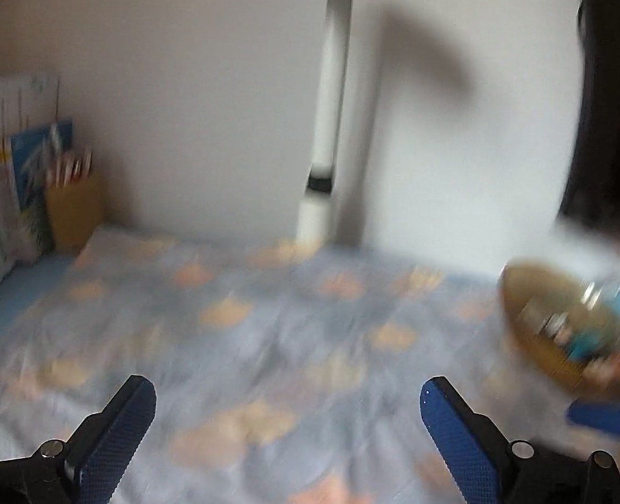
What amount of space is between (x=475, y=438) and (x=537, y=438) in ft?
0.857

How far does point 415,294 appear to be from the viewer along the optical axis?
0.427m

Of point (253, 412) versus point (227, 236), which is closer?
point (253, 412)

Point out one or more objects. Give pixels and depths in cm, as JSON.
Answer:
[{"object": "patterned cloth", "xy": [267, 335], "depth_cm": 31.6}]

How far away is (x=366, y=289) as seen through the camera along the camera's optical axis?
1.313 feet

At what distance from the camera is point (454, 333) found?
363 mm

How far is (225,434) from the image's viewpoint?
0.215m

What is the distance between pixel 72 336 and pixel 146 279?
0.131 m

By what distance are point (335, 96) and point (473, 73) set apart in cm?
22.2

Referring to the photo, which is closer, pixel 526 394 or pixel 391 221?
pixel 526 394

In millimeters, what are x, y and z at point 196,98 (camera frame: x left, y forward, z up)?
(156, 421, 224)

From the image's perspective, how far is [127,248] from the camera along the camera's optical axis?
427 mm

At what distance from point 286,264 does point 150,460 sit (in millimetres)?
275

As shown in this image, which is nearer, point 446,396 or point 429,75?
point 446,396

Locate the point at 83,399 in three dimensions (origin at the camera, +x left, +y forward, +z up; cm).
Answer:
(19.0, 21.1, -12.1)

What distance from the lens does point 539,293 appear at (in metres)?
0.418

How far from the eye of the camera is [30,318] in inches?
11.17

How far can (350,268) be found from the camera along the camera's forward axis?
41.4cm
